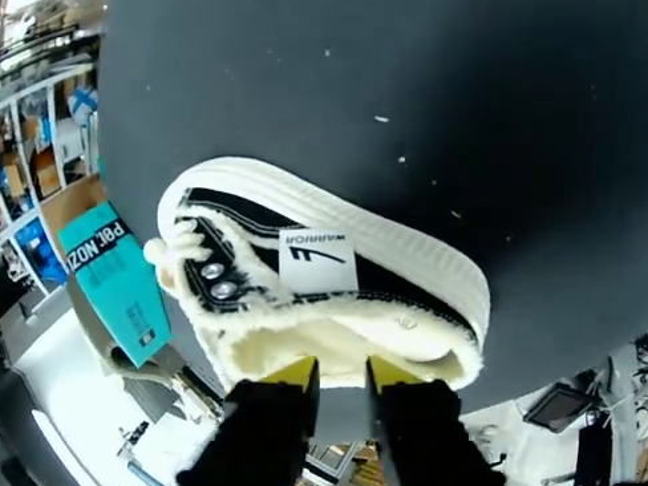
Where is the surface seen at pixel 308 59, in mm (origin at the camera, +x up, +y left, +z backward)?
(101, 10, -129)

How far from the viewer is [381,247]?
0.135 metres

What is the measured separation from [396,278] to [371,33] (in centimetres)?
12.1

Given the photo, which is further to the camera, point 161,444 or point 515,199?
point 161,444

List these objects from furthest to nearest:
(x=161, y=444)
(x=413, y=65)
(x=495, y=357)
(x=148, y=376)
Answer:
1. (x=161, y=444)
2. (x=148, y=376)
3. (x=495, y=357)
4. (x=413, y=65)

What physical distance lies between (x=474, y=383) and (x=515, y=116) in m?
0.195

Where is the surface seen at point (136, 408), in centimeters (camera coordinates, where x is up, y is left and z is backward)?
(-193.5, 227.7, -232.0)

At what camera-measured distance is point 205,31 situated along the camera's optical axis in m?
0.151

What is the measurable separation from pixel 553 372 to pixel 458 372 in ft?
0.338

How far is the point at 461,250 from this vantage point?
0.139m

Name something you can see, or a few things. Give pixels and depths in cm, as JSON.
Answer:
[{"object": "shoe", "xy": [320, 282], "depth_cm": 12.3}, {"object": "fleecy collar", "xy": [306, 311], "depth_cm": 10.9}]

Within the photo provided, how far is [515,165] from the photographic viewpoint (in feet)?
0.336

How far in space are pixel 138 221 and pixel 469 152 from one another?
1.543ft

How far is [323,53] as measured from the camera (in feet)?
0.406

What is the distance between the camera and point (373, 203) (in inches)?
6.12

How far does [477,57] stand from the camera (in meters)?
0.088

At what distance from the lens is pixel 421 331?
4.55 inches

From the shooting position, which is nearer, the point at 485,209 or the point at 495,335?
the point at 485,209
